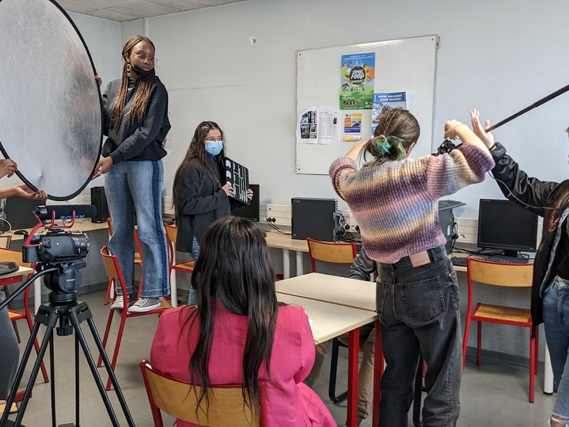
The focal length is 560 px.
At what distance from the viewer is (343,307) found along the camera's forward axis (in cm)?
242

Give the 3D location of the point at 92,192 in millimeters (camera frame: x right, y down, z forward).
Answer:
(-1868, -203, 5493)

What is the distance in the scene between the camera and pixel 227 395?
1.41 m

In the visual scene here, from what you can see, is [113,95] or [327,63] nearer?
[113,95]

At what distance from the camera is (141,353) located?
12.9ft

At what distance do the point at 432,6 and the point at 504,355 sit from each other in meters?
2.52

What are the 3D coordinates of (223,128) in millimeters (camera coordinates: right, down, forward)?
(-570, -793, 5241)

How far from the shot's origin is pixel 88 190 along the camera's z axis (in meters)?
5.69

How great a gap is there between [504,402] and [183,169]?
2378 mm

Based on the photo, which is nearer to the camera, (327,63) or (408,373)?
(408,373)

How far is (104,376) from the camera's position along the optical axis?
11.6 ft

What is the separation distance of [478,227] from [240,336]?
2.70 m

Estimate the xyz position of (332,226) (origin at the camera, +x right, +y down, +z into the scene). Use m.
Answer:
(0.37, 0.10, 4.27)

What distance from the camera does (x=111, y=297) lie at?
4845mm

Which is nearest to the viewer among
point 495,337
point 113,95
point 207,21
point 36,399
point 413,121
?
point 413,121

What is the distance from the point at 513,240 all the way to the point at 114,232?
2483 millimetres

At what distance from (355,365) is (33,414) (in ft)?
5.86

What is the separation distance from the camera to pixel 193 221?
366cm

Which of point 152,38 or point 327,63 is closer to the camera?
point 327,63

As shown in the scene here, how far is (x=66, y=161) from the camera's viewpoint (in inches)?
60.0

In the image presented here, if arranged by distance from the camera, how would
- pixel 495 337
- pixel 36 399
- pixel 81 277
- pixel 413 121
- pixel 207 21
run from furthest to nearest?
pixel 207 21, pixel 495 337, pixel 36 399, pixel 413 121, pixel 81 277

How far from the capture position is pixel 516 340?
380 centimetres

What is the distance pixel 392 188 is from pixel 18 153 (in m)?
1.20
